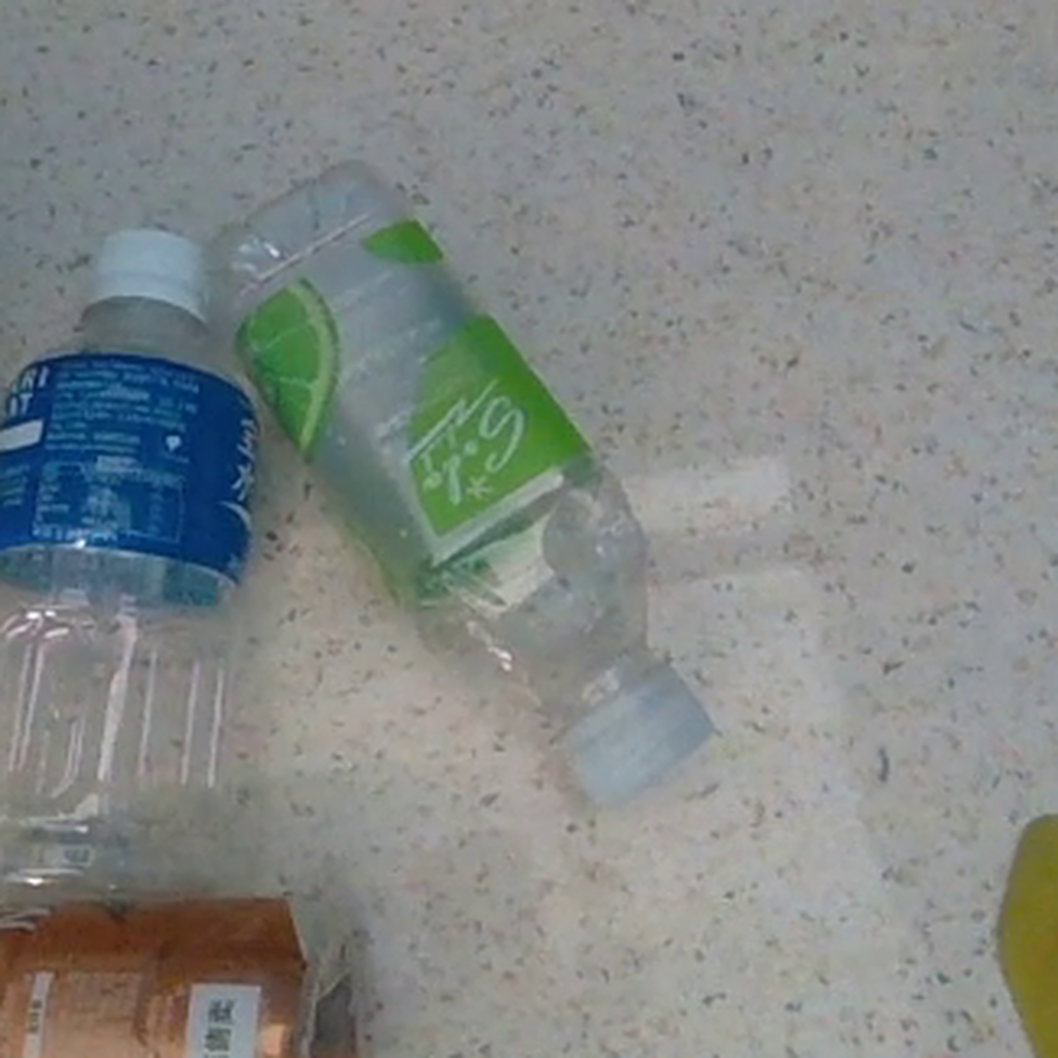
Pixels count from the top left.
Query: How long is the green-label bottle @ x=444, y=431 at its longest point (cm)? No need to be exact.
Result: 16 cm
Query: 3.3 cm wide hole, the green-label bottle @ x=444, y=431 pass or not
Yes or no?
Result: no
Query: How far off is the green-label bottle @ x=444, y=431 from whoever took this picture (cm)? No need to be exact.
Result: 28 cm
Query: What's the distance to the brown-label bottle @ x=69, y=1033 from the camera position (cm)? No need to be exact.
Result: 25 cm
